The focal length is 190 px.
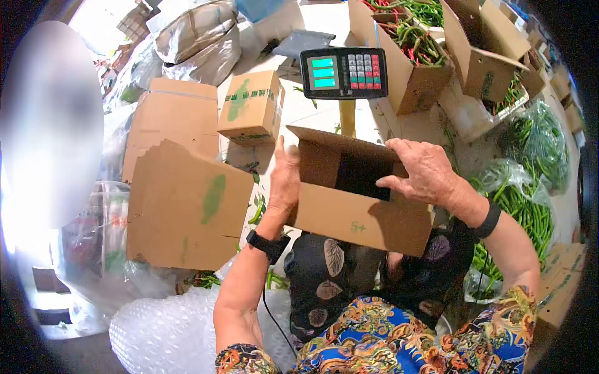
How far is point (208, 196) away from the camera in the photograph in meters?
0.688

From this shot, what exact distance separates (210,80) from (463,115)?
140.2 centimetres

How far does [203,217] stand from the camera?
687 mm

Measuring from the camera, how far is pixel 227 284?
0.903 feet

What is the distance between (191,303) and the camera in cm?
51.2

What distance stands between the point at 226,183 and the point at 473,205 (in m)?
0.771

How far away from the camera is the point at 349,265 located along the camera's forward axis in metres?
0.645

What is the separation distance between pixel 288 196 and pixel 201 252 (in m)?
0.587

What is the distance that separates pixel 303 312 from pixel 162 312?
1.663 ft

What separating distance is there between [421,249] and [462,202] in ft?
0.509

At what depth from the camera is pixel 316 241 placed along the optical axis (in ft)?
1.094

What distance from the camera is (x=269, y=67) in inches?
35.89

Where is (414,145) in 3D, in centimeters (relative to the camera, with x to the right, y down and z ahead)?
(17.1, -6.7, 24.3)

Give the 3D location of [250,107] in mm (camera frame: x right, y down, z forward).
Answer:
(-199, -331, 695)

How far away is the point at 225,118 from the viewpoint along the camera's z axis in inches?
28.29

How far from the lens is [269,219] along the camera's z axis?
0.325 meters

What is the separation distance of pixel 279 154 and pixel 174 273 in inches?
27.54

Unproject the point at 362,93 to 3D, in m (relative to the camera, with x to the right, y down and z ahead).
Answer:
(0.173, -0.269, 0.468)

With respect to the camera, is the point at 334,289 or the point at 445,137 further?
the point at 445,137
